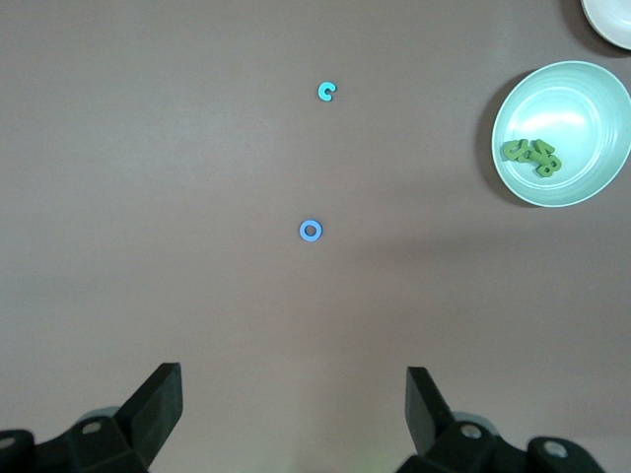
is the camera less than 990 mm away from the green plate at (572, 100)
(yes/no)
yes
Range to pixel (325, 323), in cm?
about 62.0 cm
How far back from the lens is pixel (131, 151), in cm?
about 56.4 cm
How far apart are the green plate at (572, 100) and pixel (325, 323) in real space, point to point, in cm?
about 49.0 cm
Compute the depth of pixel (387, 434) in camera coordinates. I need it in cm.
about 66.3 cm
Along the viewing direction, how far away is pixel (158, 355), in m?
about 0.635 m
